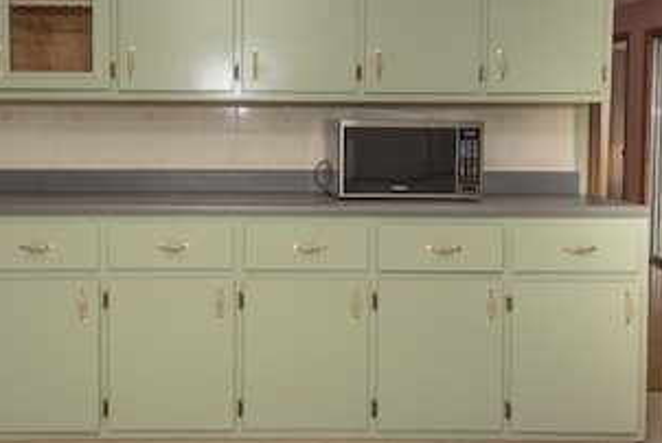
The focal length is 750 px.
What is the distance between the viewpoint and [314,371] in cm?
281

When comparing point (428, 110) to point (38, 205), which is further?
point (428, 110)

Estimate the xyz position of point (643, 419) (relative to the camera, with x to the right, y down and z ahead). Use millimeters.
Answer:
(1128, 718, 2983)

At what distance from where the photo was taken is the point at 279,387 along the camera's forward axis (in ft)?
9.17

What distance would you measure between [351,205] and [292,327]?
19.6 inches

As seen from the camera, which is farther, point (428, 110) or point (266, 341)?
point (428, 110)

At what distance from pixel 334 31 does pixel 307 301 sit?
1.03 m

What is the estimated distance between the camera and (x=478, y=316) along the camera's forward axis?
285cm

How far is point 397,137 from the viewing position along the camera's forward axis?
2.92m

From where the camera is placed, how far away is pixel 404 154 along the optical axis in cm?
293

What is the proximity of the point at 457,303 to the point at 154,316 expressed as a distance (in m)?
1.10

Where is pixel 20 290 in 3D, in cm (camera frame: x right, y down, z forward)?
(-111, 25, 261)

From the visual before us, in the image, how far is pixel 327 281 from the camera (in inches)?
109

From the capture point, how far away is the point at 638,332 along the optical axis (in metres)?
2.94

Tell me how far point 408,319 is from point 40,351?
1.34 metres

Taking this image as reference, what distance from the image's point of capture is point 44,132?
3124mm

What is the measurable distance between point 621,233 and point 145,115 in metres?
1.93

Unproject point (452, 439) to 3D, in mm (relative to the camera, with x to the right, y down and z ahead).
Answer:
(435, 798, 2919)

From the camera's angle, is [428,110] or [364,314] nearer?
[364,314]

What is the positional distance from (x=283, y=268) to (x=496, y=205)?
82 cm

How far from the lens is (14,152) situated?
3.11 metres
